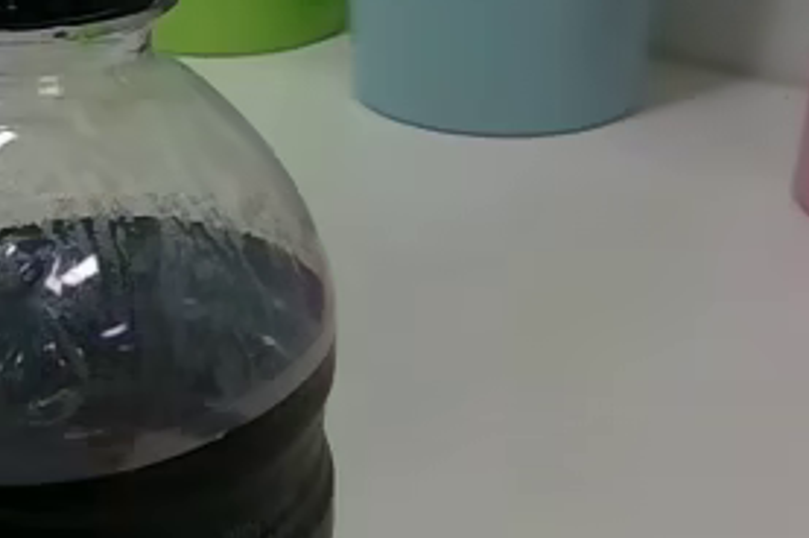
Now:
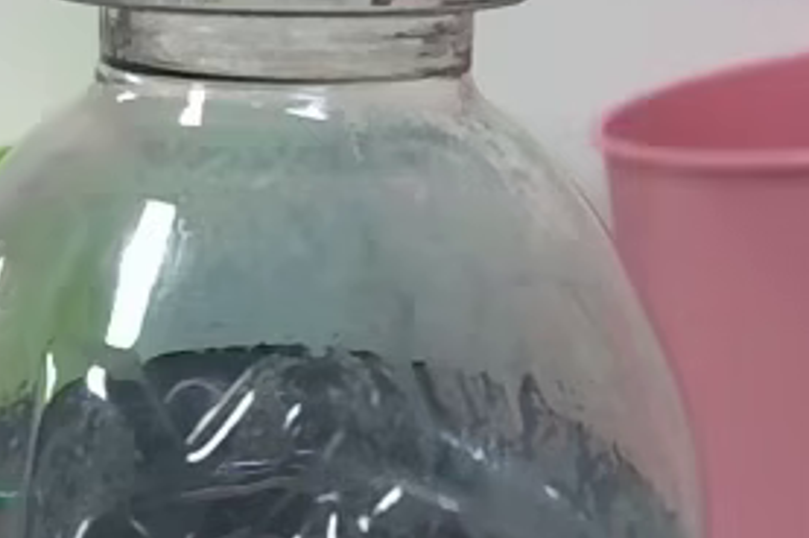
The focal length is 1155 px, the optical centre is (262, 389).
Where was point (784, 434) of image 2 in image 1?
out of view
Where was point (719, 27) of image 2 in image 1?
out of view
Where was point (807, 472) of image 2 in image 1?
out of view
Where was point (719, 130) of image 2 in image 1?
out of view
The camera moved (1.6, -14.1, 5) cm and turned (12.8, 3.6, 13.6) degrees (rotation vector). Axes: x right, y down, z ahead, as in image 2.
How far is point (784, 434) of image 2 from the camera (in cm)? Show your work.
In image 1: out of view, so can't triangulate
Estimated depth ≈ 33.8 cm
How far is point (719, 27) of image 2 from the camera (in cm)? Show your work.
In image 1: out of view, so can't triangulate
Estimated depth ≈ 46.3 cm
